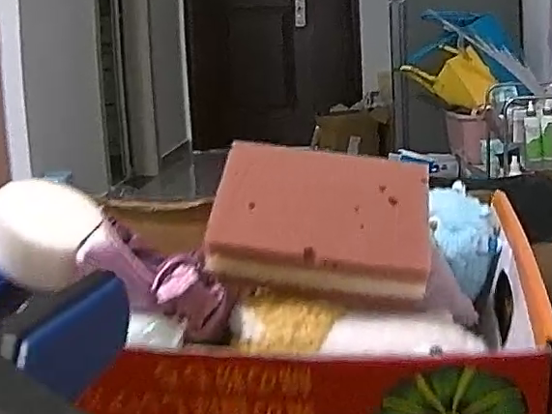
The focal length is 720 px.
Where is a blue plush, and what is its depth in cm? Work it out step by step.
Position in the image: (462, 224)
Edge pixels: (441, 188), (491, 274)
Apparent size = √((491 - 441)² + (274 - 188)²) = 99 px
Physical size ≈ 5.9 cm
Distance from the camera = focal length · physical size / apparent size = 720 · 5.9 / 99 = 42.9 cm
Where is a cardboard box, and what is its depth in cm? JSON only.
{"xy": [216, 412], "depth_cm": 24.9}
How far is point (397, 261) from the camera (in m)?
0.30
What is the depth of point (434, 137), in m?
3.04
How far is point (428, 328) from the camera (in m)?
0.31
